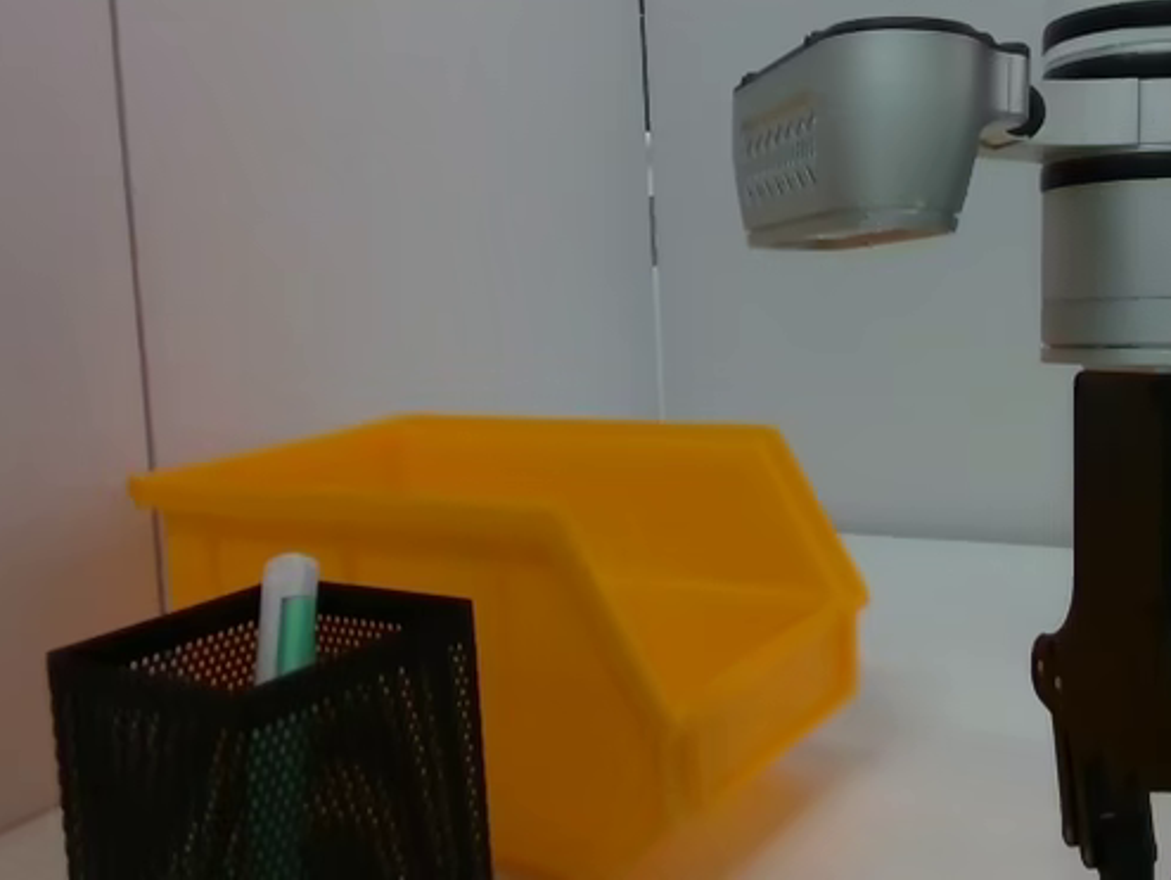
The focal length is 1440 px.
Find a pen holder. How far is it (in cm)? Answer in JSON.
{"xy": [271, 750], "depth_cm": 30.5}
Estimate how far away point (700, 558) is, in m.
0.537
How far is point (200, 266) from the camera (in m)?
0.581
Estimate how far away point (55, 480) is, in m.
0.521
